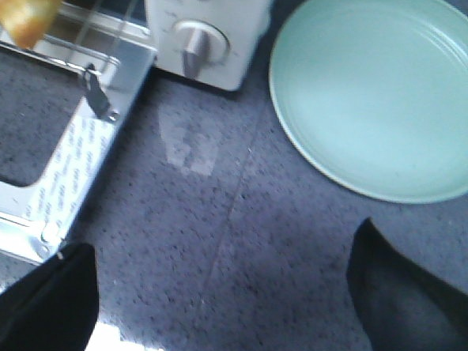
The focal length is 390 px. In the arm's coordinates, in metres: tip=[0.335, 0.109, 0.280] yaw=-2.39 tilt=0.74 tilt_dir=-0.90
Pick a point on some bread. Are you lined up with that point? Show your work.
Bread: pixel (24, 5)
Spot straight below the gripper: (206, 295)
Error right in the image ≈ -0.102 m
Error up in the image ≈ 0.147 m
Image right, in the arm's axes = (cos(yaw), sin(yaw)) = (cos(-2.39), sin(-2.39)) = (-0.731, -0.683)
Image up, in the arm's axes = (-sin(yaw), cos(yaw)) = (0.683, -0.731)
Move = error right × image right + error up × image up = -0.102 × (-0.731, -0.683) + 0.147 × (0.683, -0.731) = (0.175, -0.038) m
Goal = tip + move = (0.335, 0.109) + (0.175, -0.038) = (0.510, 0.071) m
Distance to move = √(0.175² + (-0.038)²) = 0.179 m
Lined up (within 0.02 m)? 0.179 ≥ 0.02, so no
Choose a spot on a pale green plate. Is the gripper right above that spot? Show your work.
Pale green plate: pixel (368, 71)
Spot straight below the gripper: (206, 295)
Error right in the image ≈ 0.140 m
Error up in the image ≈ 0.177 m
Image right, in the arm's axes = (cos(yaw), sin(yaw)) = (cos(-2.39), sin(-2.39)) = (-0.731, -0.683)
Image up, in the arm's axes = (-sin(yaw), cos(yaw)) = (0.683, -0.731)
Move = error right × image right + error up × image up = 0.140 × (-0.731, -0.683) + 0.177 × (0.683, -0.731) = (0.019, -0.225) m
Goal = tip + move = (0.335, 0.109) + (0.019, -0.225) = (0.354, -0.116) m
Distance to move = √(0.019² + (-0.225)²) = 0.226 m
Lined up (within 0.02 m)? 0.226 ≥ 0.02, so no
